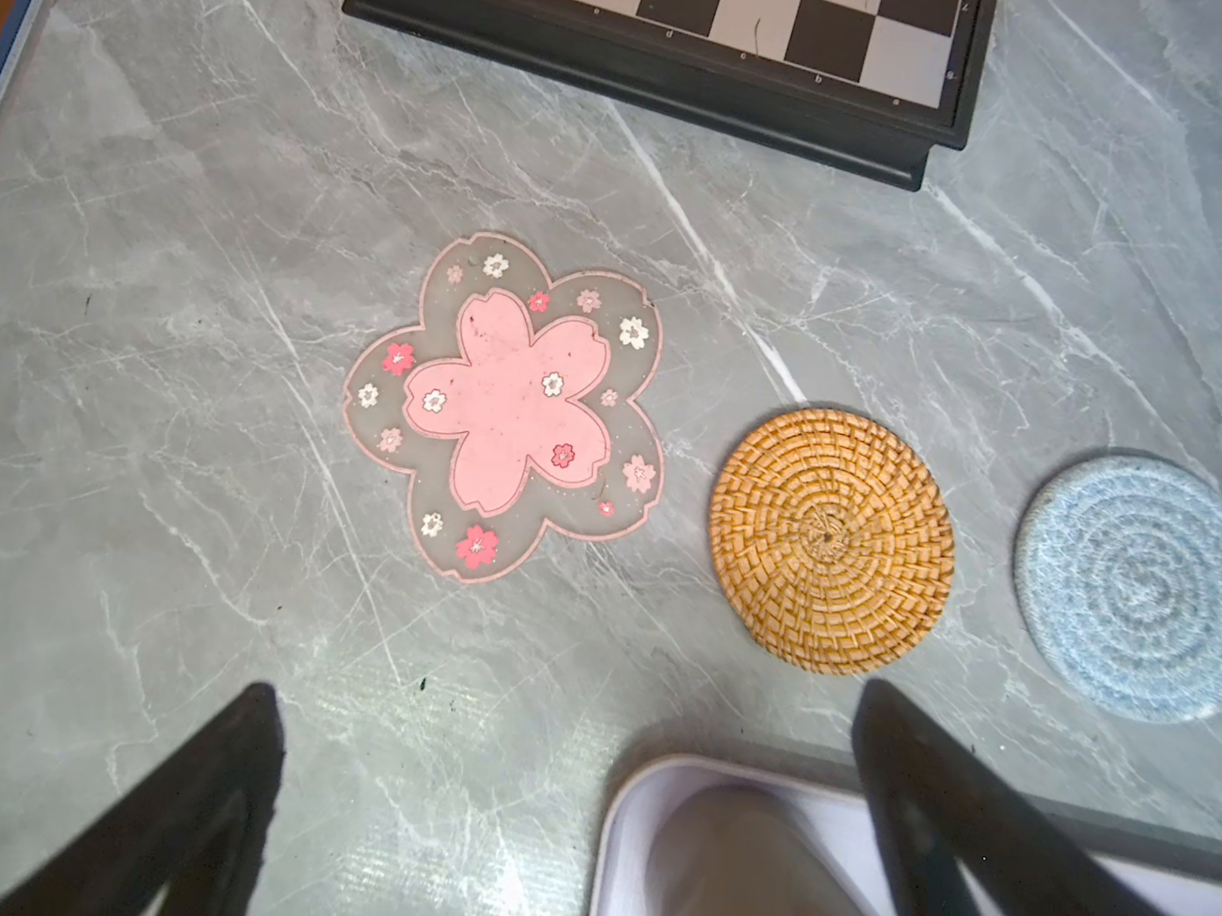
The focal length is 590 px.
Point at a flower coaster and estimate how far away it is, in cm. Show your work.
Pixel: (487, 399)
Edge pixels: (362, 448), (660, 347)
Size in pixels = √((660 − 362)² + (448 − 347)²) = 315 px
True size ≈ 14.8 cm
Distance = focal length × true size / size in pixels = 590 × 14.8 / 315 = 27.7 cm
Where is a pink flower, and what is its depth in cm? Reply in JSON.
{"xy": [475, 549], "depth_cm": 26.7}
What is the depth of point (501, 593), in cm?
26.6
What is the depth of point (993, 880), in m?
0.065
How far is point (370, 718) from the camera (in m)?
0.257
